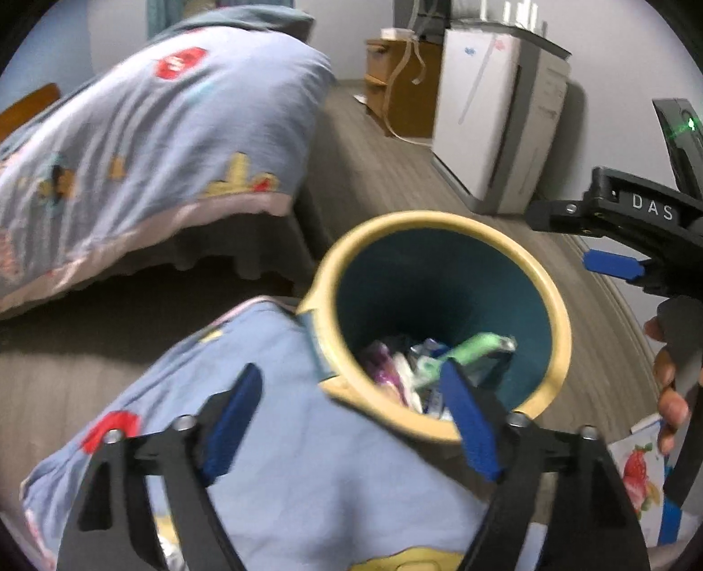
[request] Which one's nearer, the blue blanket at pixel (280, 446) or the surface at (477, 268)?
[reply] Looks like the blue blanket at pixel (280, 446).
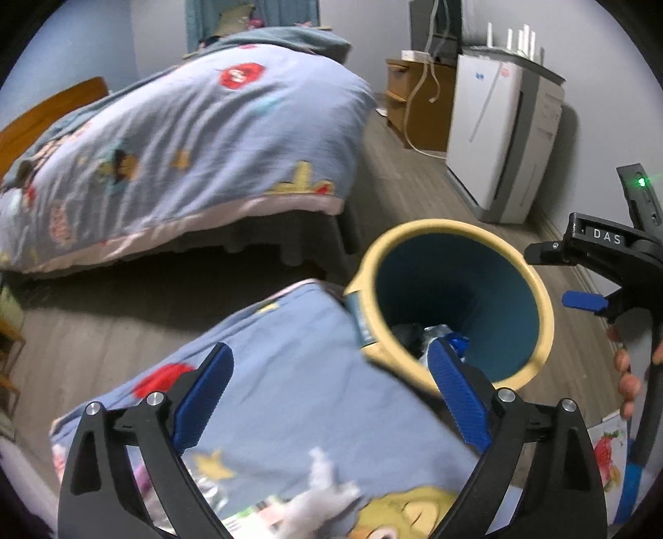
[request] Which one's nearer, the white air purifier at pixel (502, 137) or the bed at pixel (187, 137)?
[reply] Looks like the bed.
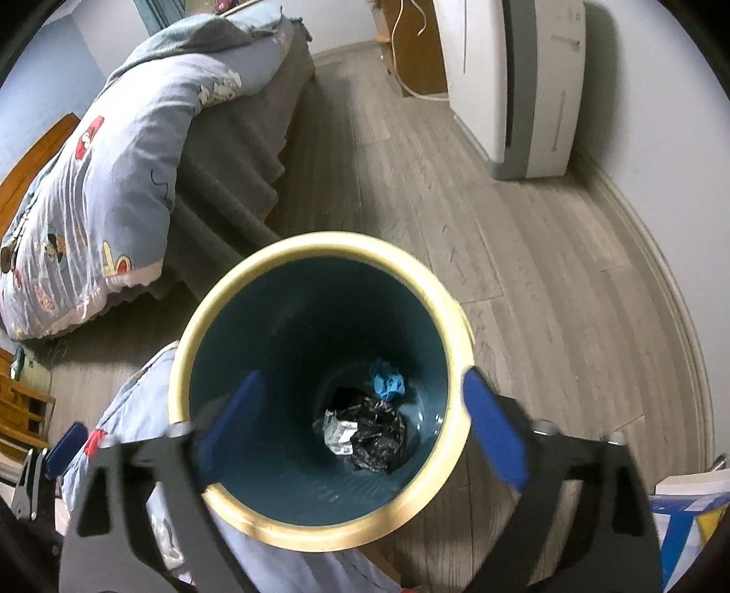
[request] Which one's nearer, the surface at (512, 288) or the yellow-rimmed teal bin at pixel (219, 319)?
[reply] Looks like the yellow-rimmed teal bin at pixel (219, 319).
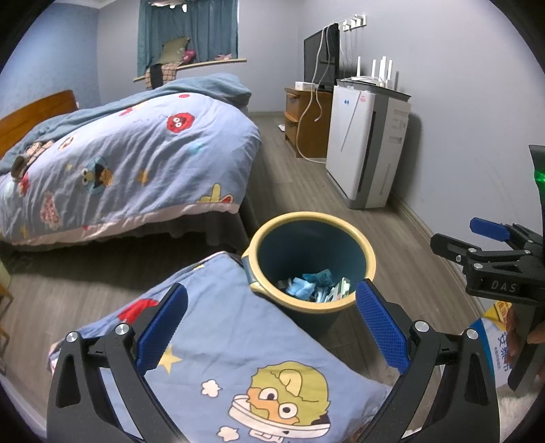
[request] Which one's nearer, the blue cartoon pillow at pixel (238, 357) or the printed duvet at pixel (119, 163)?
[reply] Looks like the blue cartoon pillow.
